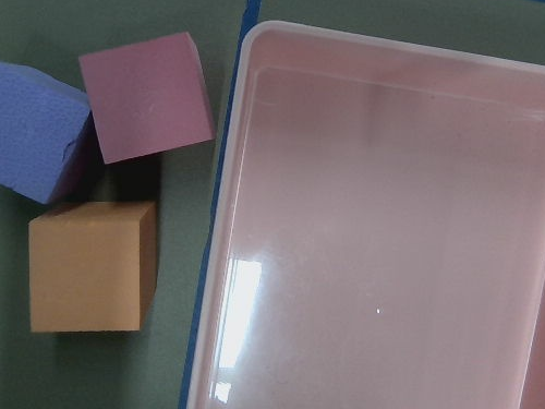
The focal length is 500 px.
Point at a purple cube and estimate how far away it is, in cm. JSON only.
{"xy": [17, 130], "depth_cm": 26.2}
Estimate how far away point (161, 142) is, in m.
0.267
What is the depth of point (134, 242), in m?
0.270
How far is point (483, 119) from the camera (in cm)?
33.3
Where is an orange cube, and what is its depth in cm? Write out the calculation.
Position in the image: (93, 265)
Edge pixels: (93, 202), (93, 331)
Apparent size = 331 - 202 = 129 px
Real size ≈ 7.6 cm
Depth = focal length * real size / apparent size = 500 * 7.6 / 129 = 29.5 cm
